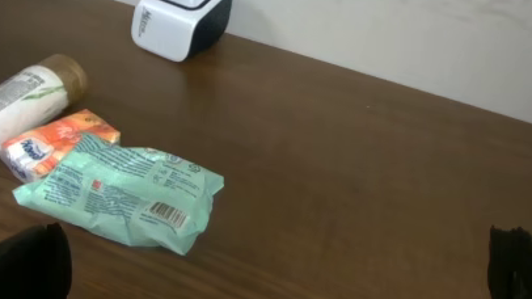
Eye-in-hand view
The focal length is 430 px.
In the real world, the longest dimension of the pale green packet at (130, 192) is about 108 mm.
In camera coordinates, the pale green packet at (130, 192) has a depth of 290 mm.
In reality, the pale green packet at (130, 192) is 64 mm wide.
